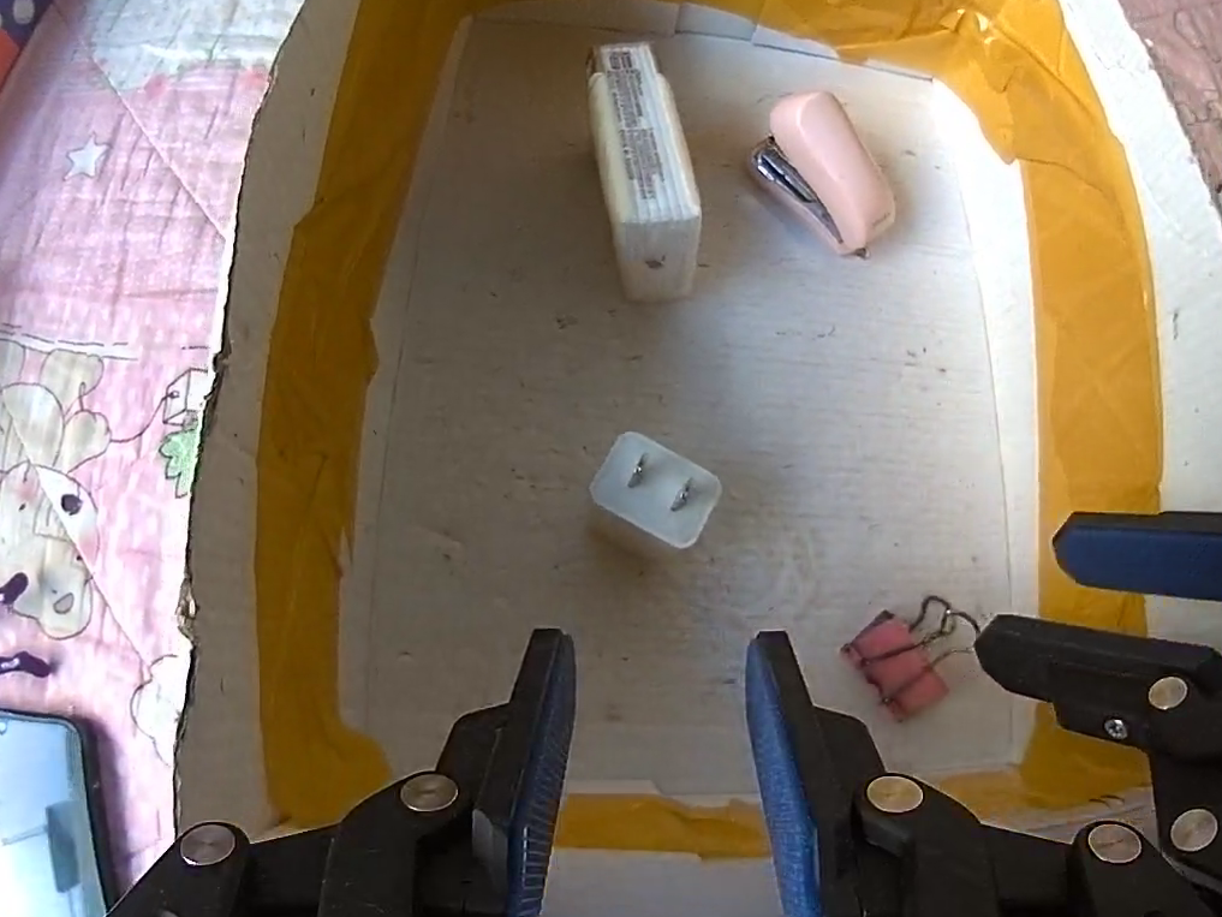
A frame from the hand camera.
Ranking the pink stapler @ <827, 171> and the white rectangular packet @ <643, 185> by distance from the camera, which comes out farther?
The pink stapler.
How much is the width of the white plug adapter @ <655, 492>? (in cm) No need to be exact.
3 centimetres.
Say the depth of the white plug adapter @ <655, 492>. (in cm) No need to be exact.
19 centimetres.
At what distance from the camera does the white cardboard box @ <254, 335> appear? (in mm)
130 millimetres.
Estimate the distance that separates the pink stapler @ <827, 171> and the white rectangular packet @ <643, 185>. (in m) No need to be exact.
0.08 metres.
